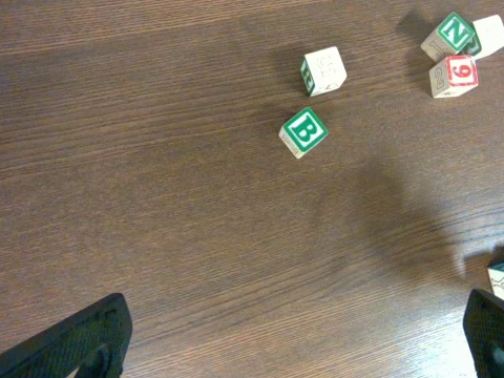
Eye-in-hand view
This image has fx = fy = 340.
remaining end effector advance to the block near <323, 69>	0.24m
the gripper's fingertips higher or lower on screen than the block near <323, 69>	Lower
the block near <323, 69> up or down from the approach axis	Up
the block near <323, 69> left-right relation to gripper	Right
